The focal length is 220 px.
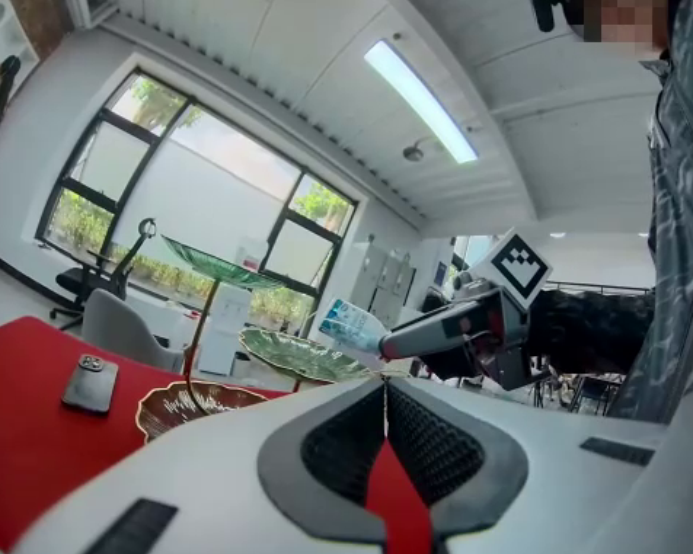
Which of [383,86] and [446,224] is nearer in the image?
[383,86]

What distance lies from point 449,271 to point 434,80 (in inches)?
144.58

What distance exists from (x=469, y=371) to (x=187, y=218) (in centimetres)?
296.2

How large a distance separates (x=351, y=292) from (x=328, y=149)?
1.861m

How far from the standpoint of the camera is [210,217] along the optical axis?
2416 millimetres

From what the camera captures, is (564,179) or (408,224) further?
(408,224)

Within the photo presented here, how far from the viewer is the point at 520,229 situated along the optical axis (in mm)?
2243

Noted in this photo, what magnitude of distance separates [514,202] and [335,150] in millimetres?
2486

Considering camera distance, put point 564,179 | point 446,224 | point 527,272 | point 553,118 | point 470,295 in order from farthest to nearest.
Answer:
point 446,224
point 564,179
point 553,118
point 470,295
point 527,272

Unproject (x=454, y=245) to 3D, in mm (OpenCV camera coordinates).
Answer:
(2384, -712, 4452)

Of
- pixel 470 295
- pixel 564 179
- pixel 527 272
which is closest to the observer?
pixel 527 272

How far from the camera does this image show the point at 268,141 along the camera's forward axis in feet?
8.437

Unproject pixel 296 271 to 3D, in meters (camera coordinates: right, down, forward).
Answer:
(-0.687, -0.077, 3.026)

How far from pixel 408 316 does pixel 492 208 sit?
1.979m

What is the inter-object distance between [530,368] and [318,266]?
3.094 meters

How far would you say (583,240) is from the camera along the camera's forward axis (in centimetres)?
360.8

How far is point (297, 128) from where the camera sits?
93.41 inches

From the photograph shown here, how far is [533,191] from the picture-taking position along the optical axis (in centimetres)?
190.0

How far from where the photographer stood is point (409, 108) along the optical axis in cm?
172.6

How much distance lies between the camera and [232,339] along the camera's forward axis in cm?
201.5

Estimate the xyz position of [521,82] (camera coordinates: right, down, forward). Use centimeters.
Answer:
(123.4, -147.5, 97.0)

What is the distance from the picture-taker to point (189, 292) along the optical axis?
2394 mm

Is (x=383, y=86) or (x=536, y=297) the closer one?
(x=536, y=297)
